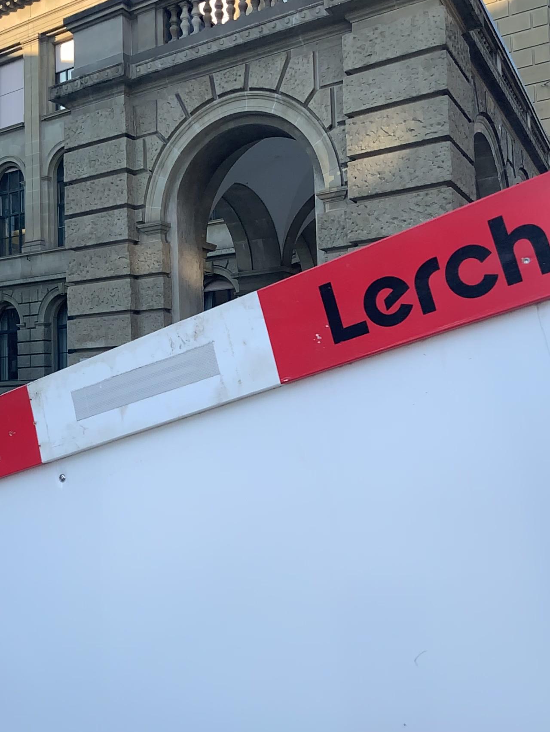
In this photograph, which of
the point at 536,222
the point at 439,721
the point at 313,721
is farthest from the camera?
the point at 313,721

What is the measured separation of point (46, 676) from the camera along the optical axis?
4.07 feet

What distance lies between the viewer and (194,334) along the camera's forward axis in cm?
107

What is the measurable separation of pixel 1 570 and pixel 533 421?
3.30 feet

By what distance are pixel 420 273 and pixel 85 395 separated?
60 centimetres

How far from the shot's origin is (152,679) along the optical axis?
44.2 inches

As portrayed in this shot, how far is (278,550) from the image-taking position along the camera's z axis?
1.01m

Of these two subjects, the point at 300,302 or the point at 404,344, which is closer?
the point at 404,344

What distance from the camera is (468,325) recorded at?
35.0 inches

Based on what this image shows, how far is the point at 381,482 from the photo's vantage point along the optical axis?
3.09 ft

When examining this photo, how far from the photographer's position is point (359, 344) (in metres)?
0.94

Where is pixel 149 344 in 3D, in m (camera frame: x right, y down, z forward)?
(-0.20, -0.04, 1.12)

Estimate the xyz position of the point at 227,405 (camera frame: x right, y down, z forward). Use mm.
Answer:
(-75, 62, 1069)

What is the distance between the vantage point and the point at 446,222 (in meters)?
0.90

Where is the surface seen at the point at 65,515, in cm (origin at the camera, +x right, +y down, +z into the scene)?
(-37, 27, 123)

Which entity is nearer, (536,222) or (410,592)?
(536,222)

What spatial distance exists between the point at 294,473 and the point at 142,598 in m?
0.36

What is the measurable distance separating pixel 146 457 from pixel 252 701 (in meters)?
0.41

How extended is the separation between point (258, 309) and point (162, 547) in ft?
1.38

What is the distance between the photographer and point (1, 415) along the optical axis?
1.28 meters

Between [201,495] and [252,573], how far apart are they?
0.14 meters

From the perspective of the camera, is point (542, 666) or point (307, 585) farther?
point (307, 585)

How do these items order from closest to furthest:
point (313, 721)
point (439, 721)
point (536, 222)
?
point (536, 222)
point (439, 721)
point (313, 721)
